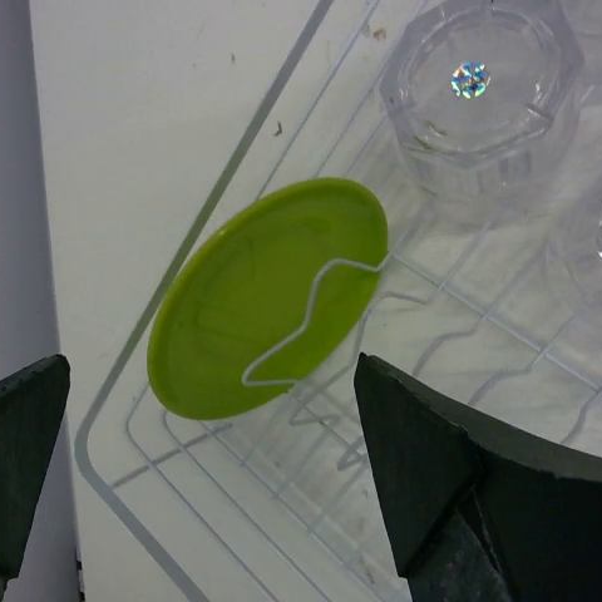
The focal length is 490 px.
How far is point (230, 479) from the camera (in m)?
0.358
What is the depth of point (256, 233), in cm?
21.0
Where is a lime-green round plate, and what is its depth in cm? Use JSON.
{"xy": [236, 300], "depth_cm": 23.1}
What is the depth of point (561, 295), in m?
0.254
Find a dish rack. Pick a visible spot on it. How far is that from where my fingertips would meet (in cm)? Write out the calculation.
Where the fingertips would meet: at (207, 385), depth ≈ 14.8 cm
Dish rack: at (265, 489), depth ≈ 34.4 cm
Forward = object depth − fingertip depth = 34.4 − 14.8 = 19.6 cm
Right of the fingertips ≈ 3.0 cm
Down from the fingertips ≈ 10.6 cm
Total distance = √(forward² + right² + down²) = √(19.6² + 3.0² + 10.6²) = 22.5 cm
